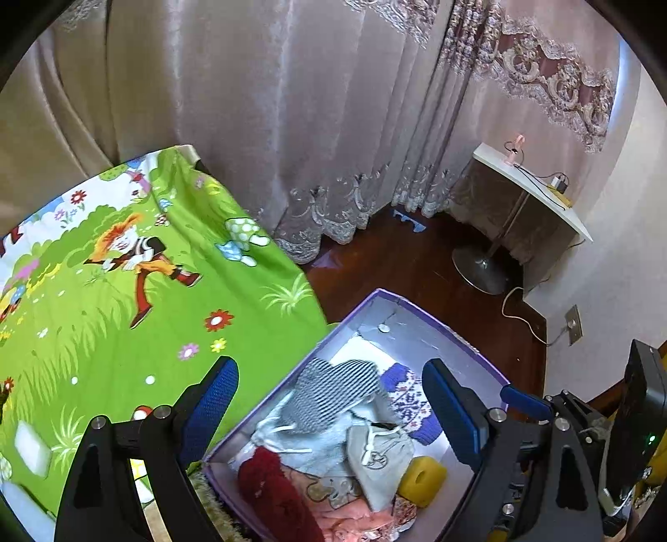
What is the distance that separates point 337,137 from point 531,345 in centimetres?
141.5

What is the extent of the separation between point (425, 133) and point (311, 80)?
38.36 inches

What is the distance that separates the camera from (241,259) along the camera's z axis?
332mm

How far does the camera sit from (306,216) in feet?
2.960

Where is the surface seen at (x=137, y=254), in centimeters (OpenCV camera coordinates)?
(-29.9, -5.3, 31.9)

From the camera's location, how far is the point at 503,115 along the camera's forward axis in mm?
968

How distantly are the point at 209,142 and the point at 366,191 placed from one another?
74.4cm

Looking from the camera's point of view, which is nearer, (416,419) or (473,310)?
(416,419)

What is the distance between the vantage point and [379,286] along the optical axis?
1223 mm

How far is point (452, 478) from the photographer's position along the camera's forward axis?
238mm

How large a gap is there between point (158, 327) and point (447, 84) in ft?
5.158

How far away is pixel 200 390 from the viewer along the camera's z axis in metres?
0.083

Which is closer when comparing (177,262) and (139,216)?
(177,262)

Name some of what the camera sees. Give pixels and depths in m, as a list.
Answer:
- green cartoon sheet (167, 300): 0.279 m
- striped cloth (334, 392): 0.243 m

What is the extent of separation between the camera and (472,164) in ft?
4.284

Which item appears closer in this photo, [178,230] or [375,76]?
[178,230]

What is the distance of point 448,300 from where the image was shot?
4.040ft

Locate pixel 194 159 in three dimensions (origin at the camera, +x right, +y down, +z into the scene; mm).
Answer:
(-206, -198, 320)
